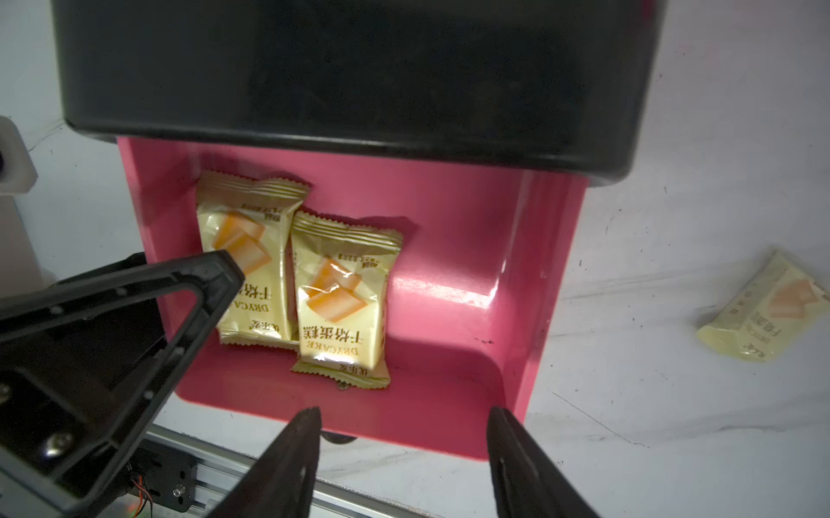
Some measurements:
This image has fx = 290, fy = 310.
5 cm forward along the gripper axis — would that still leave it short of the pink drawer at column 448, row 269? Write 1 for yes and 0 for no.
1

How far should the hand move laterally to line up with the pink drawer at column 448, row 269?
right: 2.0 cm

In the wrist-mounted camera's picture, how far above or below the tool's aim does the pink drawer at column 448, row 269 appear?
up: 1.9 cm

